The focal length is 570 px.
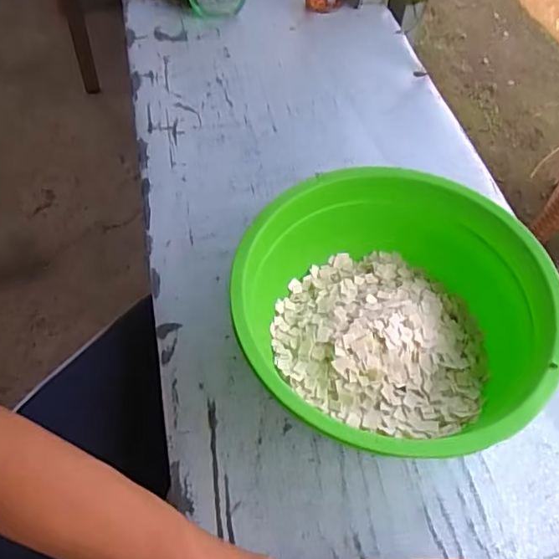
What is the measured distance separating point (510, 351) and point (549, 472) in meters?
0.102

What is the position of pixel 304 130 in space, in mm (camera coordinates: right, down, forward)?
(32, -192, 725)

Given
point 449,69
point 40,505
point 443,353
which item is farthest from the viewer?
point 449,69

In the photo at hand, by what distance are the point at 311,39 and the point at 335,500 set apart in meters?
0.667

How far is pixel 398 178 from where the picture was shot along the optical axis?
1.726 ft

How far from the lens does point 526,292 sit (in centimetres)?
48.9

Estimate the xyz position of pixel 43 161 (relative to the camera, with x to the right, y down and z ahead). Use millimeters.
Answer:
(-730, -367, 1743)

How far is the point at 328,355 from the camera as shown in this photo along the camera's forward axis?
1.638 feet

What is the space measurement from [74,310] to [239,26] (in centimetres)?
88.4

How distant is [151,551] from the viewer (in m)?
0.359

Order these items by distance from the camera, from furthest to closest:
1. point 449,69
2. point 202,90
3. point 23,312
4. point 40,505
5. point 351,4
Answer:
1. point 449,69
2. point 23,312
3. point 351,4
4. point 202,90
5. point 40,505

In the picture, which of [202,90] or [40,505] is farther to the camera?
[202,90]

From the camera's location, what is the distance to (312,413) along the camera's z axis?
0.402 meters

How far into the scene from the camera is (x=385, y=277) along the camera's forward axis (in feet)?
1.843

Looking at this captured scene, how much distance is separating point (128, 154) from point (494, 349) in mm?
1418

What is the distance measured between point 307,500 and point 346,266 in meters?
0.226

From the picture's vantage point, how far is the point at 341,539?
451 millimetres

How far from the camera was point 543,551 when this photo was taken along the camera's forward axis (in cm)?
45.2

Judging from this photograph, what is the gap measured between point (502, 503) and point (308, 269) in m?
0.262

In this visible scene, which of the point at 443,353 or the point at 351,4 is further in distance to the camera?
the point at 351,4

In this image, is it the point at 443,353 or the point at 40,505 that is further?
the point at 443,353

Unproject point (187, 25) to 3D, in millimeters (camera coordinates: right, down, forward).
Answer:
(-145, -399, 873)

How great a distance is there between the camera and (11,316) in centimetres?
145.0
